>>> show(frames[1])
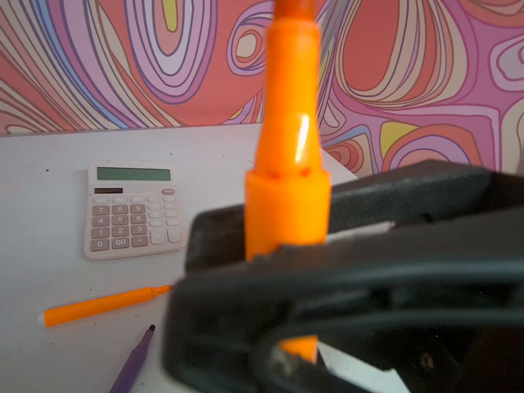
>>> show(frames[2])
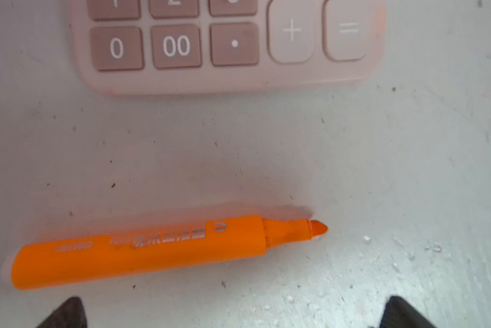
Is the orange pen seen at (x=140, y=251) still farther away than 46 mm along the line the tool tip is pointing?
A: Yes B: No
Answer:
B
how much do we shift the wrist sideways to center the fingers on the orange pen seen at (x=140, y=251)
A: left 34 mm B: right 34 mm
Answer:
A
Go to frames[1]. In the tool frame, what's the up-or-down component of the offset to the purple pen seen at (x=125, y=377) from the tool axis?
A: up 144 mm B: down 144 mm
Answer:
B
